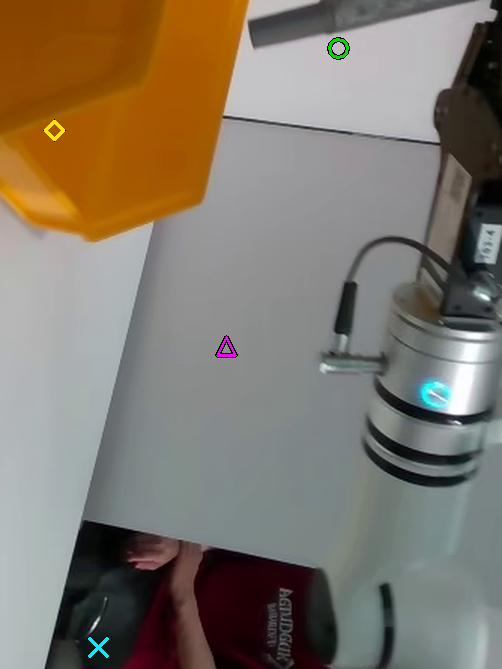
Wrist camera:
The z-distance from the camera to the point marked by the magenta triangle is 86.4 cm.
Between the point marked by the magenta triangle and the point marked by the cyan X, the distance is 140.9 cm.
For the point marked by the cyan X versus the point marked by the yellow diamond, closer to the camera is the point marked by the yellow diamond.
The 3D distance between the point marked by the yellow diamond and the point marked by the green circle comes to 28.1 cm.
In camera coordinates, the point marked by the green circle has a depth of 71.8 cm.
